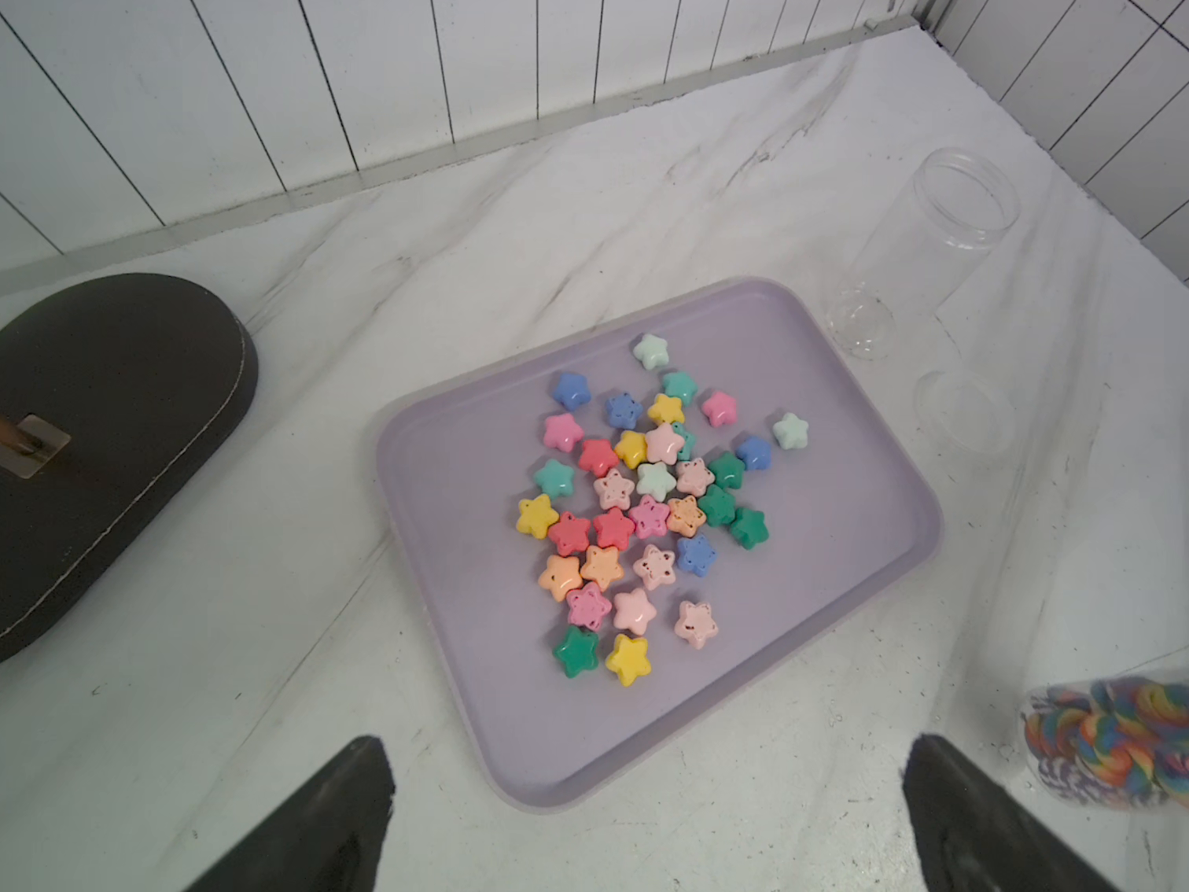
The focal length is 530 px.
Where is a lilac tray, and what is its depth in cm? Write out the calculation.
Pixel: (843, 495)
Opposite edges: (436, 641), (842, 362)
Size in the image = sqrt((842 - 436)^2 + (641 - 362)^2) = 493 px
Real size: about 31.0 cm
Distance = focal length * real size / size in the image = 530 * 31.0 / 493 = 33.3 cm
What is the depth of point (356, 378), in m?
0.314
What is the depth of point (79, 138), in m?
0.290
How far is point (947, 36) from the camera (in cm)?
63.5
